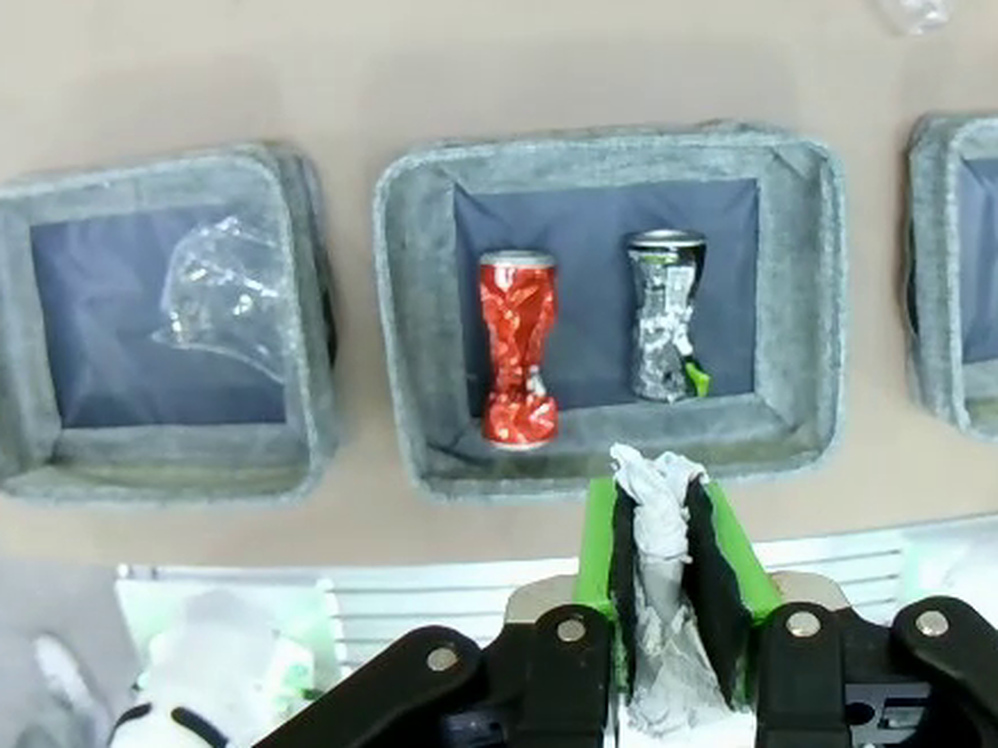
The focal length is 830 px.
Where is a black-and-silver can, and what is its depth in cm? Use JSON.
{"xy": [666, 258], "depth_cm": 51.9}
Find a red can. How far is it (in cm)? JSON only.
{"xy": [520, 281], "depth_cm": 51.5}
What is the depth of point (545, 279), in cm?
52.3
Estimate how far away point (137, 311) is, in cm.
53.7
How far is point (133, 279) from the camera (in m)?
0.532
